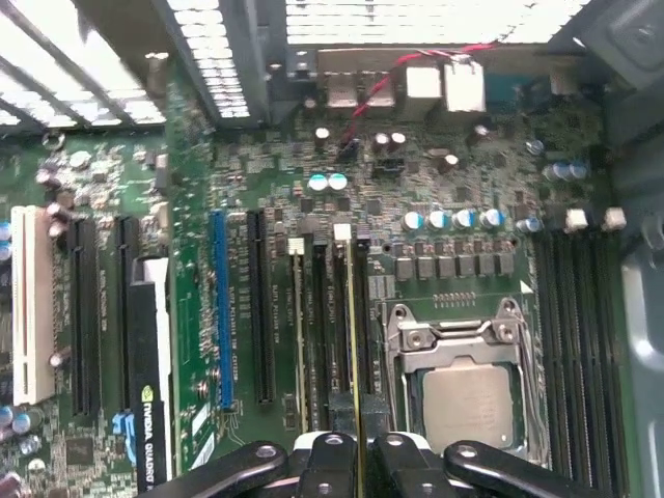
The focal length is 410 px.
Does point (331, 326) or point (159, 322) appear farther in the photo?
point (331, 326)

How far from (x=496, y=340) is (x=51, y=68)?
0.219 m

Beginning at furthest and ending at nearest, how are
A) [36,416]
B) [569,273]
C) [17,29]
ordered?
[569,273] > [36,416] > [17,29]

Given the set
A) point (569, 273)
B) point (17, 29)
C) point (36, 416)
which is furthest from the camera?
point (569, 273)

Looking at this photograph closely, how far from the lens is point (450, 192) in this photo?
21.0 centimetres

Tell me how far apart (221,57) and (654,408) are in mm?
249

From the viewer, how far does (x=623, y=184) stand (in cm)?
21.0

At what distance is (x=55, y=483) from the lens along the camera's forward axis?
0.187 metres

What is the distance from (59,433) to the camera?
0.188 m

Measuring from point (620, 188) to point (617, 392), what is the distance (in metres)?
0.105

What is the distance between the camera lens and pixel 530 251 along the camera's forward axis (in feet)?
0.693

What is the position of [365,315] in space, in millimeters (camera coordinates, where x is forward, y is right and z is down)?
(200, 17, 30)

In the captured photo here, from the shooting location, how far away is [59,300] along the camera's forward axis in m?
0.191

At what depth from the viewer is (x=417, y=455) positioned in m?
0.108

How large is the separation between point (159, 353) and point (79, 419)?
101 millimetres

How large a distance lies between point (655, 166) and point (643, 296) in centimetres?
6.5

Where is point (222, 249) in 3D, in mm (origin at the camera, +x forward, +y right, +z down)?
(193, -50, -3)

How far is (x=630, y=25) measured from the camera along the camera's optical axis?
5.98 inches

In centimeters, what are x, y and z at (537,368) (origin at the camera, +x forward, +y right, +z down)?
(20.7, 10.5, 5.8)

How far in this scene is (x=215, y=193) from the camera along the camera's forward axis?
20.2 centimetres

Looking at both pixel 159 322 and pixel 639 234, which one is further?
pixel 639 234

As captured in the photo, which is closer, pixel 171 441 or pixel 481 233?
pixel 171 441

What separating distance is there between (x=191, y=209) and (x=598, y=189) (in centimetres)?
20.5
